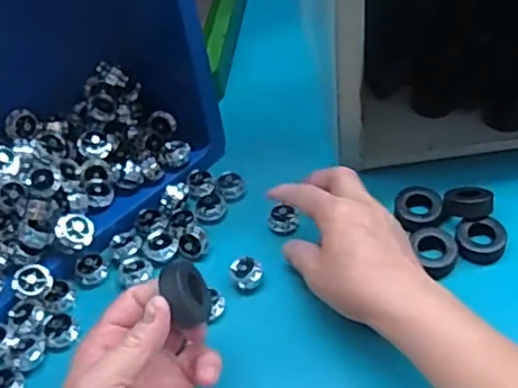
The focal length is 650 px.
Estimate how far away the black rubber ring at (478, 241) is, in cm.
48.5
